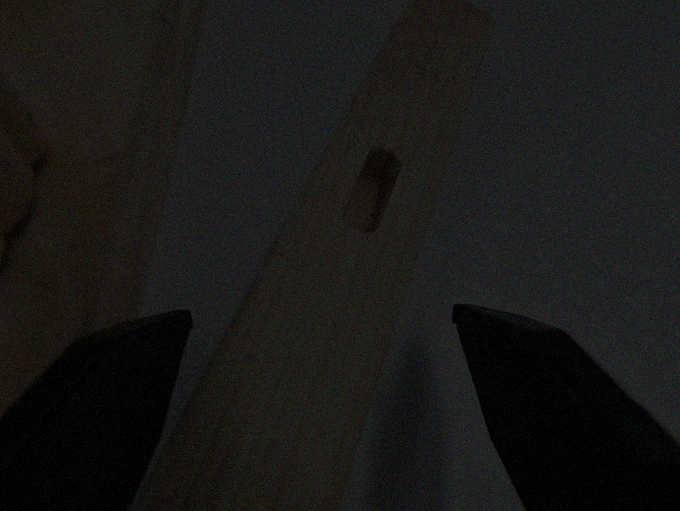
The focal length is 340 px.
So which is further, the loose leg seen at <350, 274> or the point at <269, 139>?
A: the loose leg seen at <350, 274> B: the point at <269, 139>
B: the point at <269, 139>
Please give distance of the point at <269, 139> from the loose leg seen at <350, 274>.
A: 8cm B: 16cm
A: 8cm
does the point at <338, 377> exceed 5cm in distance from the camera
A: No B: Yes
B: Yes
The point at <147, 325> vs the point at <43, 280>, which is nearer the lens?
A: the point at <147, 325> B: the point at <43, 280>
A: the point at <147, 325>
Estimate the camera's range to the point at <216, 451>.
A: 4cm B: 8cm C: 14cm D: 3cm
B: 8cm
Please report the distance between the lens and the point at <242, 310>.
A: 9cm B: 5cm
A: 9cm
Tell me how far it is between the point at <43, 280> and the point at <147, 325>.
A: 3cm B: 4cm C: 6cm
C: 6cm
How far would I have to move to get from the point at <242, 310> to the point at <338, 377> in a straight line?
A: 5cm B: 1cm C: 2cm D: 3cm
D: 3cm
